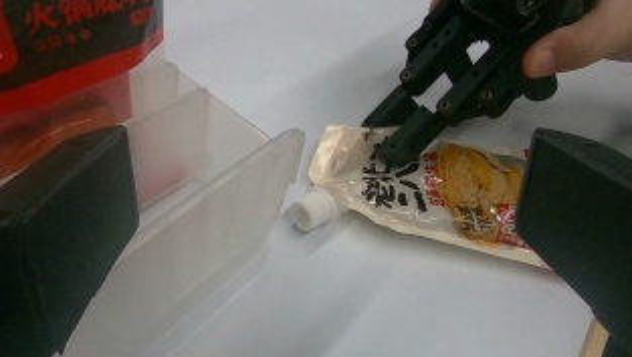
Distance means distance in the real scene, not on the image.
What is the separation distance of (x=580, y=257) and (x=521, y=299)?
167 millimetres

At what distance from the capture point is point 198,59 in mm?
313

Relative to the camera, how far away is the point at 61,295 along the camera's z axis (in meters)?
0.068

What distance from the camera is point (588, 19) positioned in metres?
0.222

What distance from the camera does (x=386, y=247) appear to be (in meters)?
0.236

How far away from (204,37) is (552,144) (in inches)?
11.75

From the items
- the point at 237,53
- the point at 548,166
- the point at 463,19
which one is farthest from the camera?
the point at 237,53

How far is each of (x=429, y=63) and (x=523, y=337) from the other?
157 millimetres

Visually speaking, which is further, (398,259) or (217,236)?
(398,259)

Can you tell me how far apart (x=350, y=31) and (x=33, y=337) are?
35.8 cm

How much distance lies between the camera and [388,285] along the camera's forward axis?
221 mm

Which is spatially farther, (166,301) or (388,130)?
(388,130)

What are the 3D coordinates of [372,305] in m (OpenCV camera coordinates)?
(0.027, 0.060, 0.212)

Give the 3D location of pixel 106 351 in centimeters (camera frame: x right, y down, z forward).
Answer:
(-7.0, 5.8, 14.4)

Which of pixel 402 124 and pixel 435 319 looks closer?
pixel 435 319

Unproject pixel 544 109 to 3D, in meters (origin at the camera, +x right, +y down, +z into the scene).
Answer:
(0.182, -0.055, 0.355)

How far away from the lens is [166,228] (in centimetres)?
11.7

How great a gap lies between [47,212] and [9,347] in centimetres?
2.1

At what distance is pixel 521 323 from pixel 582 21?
155 mm

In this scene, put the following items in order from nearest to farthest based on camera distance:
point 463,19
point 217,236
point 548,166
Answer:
point 548,166, point 217,236, point 463,19

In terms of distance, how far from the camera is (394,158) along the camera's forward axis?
0.256m

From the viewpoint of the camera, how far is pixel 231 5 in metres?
0.373

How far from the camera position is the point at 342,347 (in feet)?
0.642
